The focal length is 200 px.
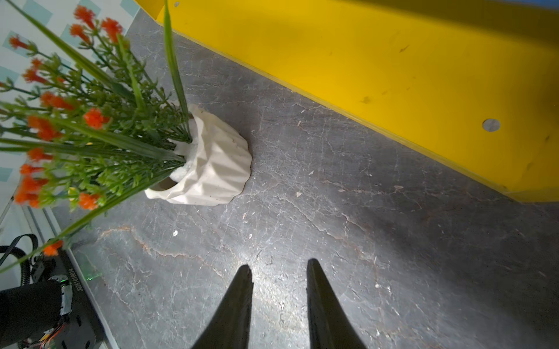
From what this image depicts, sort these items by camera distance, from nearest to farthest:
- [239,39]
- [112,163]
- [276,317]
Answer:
1. [112,163]
2. [276,317]
3. [239,39]

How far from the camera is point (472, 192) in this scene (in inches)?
5.99

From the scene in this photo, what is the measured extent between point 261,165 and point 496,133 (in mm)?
198

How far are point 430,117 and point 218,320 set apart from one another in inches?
7.84

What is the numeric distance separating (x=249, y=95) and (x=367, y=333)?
0.252 metres

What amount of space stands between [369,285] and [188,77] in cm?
32.8

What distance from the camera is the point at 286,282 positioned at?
18.9 cm

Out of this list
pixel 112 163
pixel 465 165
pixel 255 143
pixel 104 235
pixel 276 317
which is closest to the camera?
pixel 112 163

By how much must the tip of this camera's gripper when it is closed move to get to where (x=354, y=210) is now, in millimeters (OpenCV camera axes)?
(72, -15, 84)

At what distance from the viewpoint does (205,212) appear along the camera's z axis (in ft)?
0.780

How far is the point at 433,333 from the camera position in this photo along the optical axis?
145 mm

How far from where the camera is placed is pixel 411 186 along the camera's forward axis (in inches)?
6.57

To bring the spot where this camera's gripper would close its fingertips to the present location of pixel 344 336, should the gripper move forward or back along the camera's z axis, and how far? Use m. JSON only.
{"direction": "back", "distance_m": 0.038}

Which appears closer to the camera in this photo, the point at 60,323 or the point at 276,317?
the point at 276,317

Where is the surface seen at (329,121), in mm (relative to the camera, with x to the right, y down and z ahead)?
(57, -46, 203)

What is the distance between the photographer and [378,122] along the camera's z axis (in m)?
0.177

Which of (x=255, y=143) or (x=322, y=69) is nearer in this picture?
(x=322, y=69)

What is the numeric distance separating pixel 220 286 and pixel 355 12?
30.8 centimetres

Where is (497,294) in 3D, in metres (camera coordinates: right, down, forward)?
(0.156, 0.083, 0.137)

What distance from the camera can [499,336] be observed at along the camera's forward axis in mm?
133

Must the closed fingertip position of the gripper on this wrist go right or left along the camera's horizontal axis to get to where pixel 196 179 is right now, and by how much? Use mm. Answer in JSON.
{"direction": "left", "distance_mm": 66}

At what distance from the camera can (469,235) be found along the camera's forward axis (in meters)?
0.148

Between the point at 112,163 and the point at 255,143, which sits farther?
the point at 255,143

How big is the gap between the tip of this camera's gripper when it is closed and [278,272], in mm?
108

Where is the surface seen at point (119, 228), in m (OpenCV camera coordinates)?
(-0.228, 0.081, 0.287)

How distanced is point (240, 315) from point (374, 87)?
0.196 meters

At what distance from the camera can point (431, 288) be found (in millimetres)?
151
